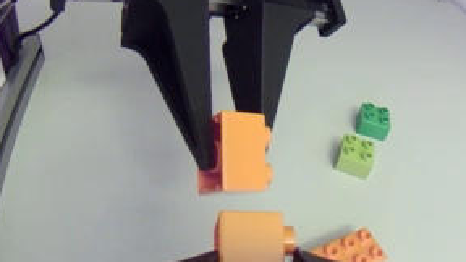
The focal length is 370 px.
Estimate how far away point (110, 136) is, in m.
0.31
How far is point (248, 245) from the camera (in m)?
0.13
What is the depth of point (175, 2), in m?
0.14
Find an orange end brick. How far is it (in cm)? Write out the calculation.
Pixel: (240, 173)
Endpoints: (235, 112), (235, 190)
Size in pixels = 190 - 112 = 78 px
Actual size ≈ 3.0 cm
Distance = focal length × actual size / size in pixels = 370 × 3.0 / 78 = 14.2 cm
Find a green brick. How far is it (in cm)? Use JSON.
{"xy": [355, 157], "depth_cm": 32.1}
